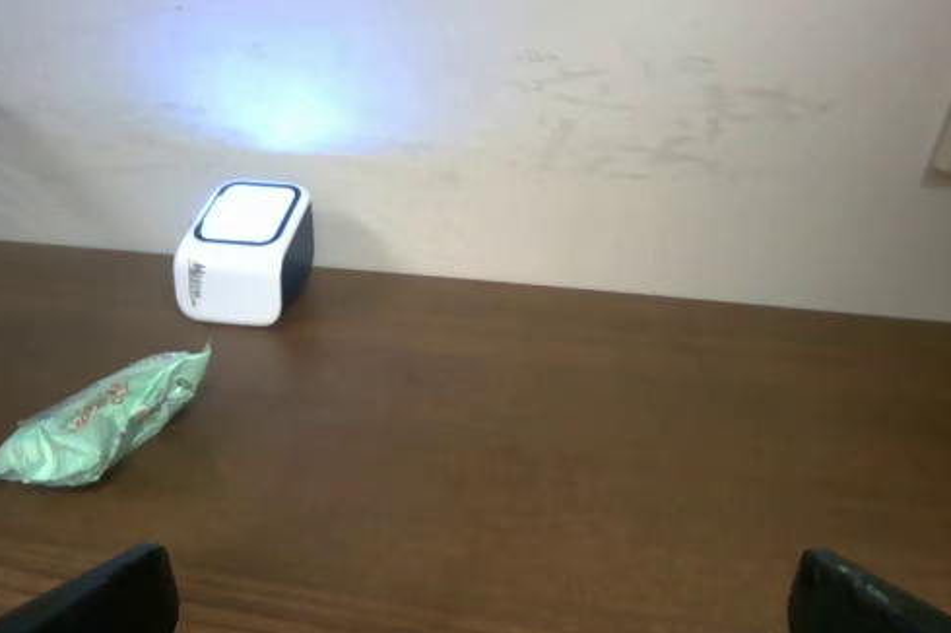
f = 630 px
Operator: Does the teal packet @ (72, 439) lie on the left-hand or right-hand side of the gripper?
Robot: left
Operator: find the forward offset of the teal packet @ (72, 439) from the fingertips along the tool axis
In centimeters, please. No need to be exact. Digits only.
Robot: 20
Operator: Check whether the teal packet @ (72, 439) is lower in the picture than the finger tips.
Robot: no
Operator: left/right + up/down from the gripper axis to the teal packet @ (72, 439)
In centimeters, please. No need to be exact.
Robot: 21 to the left and 11 down
